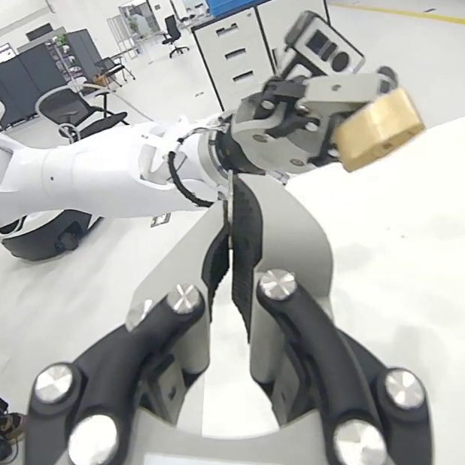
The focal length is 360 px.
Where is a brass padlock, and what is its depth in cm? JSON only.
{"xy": [388, 123], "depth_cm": 18.9}
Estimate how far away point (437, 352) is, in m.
0.301
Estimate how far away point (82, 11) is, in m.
6.126
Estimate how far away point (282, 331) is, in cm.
8.0
